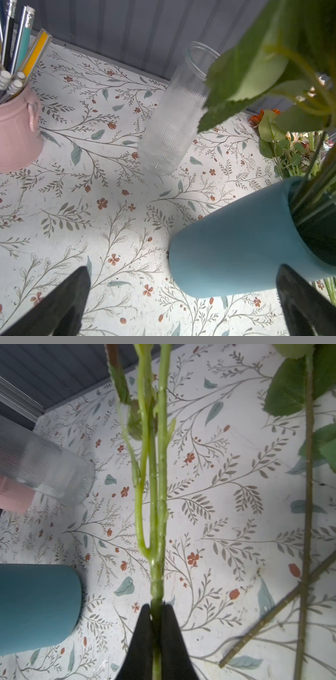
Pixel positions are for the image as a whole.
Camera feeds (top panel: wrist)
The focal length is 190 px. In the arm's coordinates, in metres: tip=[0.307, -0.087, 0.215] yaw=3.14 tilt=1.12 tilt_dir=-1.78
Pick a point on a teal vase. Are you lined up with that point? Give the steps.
Teal vase: at (239, 247)
Spot straight below the gripper: (119, 297)
Gap right in the picture: about 0.074 m
Gap up in the picture: about 0.029 m
Picture right, in the arm's axes = (cos(yaw), sin(yaw)) = (cos(3.14), sin(3.14)) = (-1.000, 0.002)
Picture up, in the arm's axes = (-sin(yaw), cos(yaw)) = (-0.002, -1.000)
Move = gap right * picture right + gap up * picture up = 0.074 * (-1.000, 0.002) + 0.029 * (-0.002, -1.000) = (-0.074, -0.029) m
New position = tip + move = (0.307, -0.087) + (-0.074, -0.029) = (0.233, -0.116) m
Distance to move = sqrt((-0.074)^2 + (-0.029)^2) = 0.079 m
Lined up (within 0.02 m)? 0.079 >= 0.02, so no
